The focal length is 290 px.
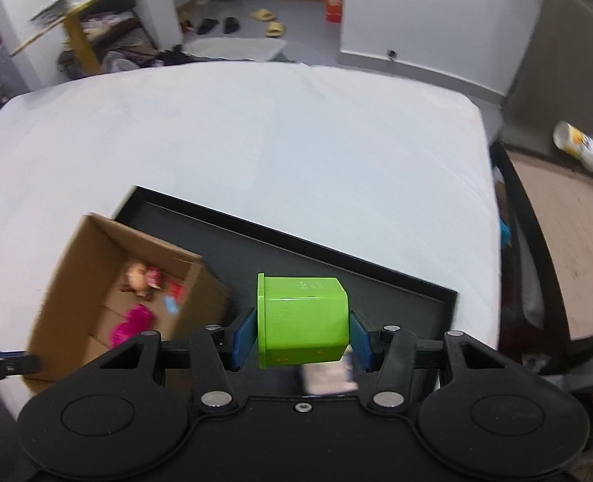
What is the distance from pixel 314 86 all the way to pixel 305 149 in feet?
0.569

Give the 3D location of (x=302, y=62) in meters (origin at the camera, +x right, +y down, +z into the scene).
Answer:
(0.029, -0.964, 1.368)

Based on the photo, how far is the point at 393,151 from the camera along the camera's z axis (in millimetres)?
399

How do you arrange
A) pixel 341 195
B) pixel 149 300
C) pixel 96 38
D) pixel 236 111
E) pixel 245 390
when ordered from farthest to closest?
1. pixel 96 38
2. pixel 236 111
3. pixel 341 195
4. pixel 149 300
5. pixel 245 390

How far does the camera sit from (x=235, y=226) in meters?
0.331

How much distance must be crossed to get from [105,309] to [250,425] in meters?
0.338

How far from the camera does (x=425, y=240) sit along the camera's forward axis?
1.082ft

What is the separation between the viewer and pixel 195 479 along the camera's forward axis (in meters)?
0.034

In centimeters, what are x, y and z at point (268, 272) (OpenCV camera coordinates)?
(-3.1, 3.4, 32.0)

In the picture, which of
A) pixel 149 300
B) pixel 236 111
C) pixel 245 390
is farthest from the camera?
pixel 236 111

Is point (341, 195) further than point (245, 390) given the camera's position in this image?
Yes

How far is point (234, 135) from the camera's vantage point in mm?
438

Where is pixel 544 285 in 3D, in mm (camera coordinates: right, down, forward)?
(337, 59, 287)

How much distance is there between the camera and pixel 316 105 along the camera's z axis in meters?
0.459

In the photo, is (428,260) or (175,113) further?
(175,113)

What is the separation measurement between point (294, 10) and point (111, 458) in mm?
2560

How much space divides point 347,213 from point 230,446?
328 mm

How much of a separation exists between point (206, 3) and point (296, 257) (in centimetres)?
317.5

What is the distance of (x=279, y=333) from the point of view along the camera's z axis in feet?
0.392

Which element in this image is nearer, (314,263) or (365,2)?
(314,263)

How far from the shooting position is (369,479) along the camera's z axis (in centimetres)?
3.5

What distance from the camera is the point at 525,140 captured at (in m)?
0.463

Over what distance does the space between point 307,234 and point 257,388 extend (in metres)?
0.183
